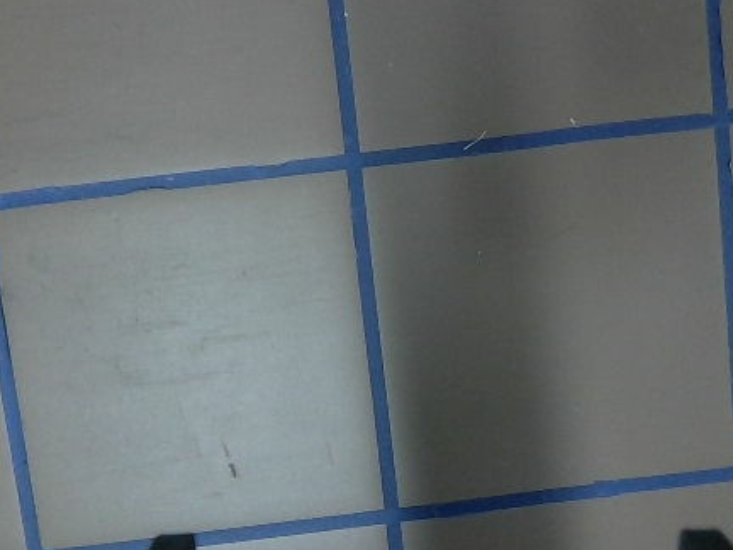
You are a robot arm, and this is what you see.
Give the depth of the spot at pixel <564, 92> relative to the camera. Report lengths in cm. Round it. Approximately 51 cm.
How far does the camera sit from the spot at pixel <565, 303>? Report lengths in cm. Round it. The camera is 52 cm from the spot at pixel <565, 303>.
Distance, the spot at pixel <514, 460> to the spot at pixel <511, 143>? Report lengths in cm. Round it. About 21 cm.
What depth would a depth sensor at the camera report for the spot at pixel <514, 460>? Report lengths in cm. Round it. Roughly 53 cm from the viewpoint.
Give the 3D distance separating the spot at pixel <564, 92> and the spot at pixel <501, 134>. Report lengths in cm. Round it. Estimated: 5 cm.
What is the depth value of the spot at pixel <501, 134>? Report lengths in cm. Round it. That's 51 cm.
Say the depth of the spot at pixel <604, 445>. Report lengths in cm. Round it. About 53 cm.
